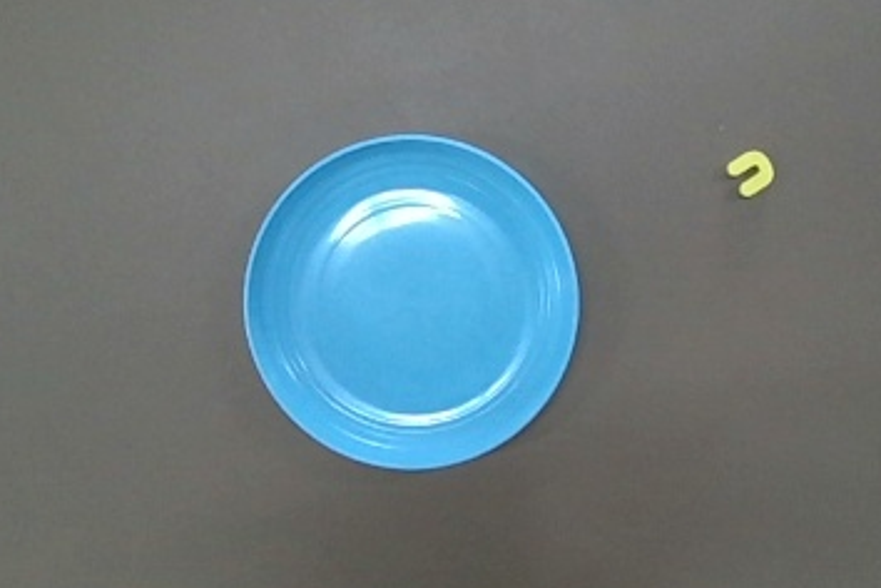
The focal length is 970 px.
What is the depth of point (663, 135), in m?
0.586
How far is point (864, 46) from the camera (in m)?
0.582
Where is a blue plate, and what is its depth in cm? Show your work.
Location: (409, 275)
Endpoints: (294, 183), (530, 419)
Size in pixels = √((530 - 294)² + (419 - 183)²) = 334 px
Real size ≈ 19.7 cm
Distance from the camera = focal length · real size / size in pixels = 970 · 19.7 / 334 = 57.2 cm
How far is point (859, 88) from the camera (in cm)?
58.3
